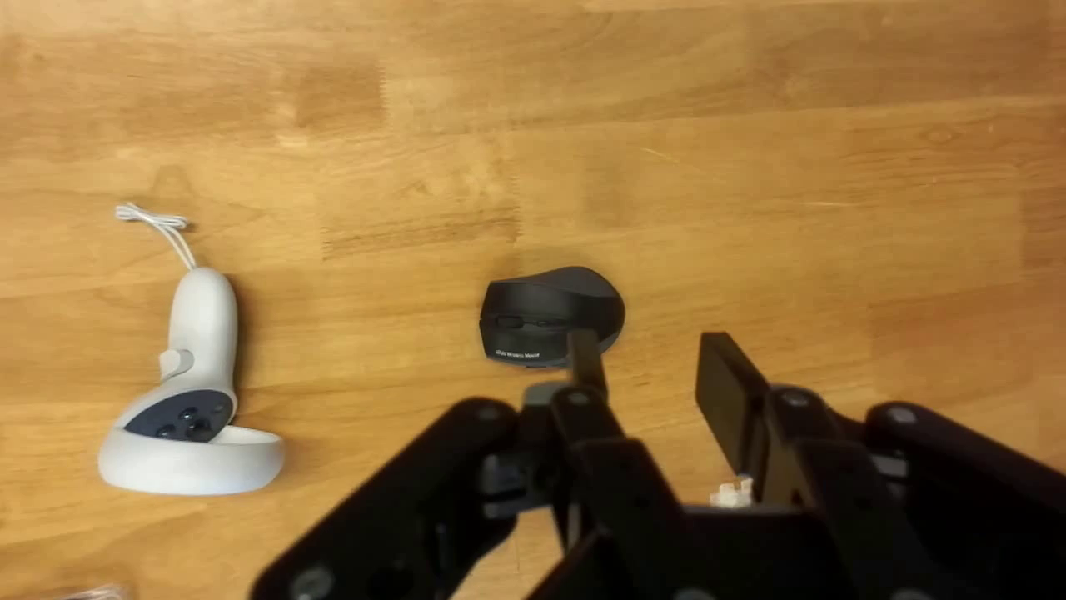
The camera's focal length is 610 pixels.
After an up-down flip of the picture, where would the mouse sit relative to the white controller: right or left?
right

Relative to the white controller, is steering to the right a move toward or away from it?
away from

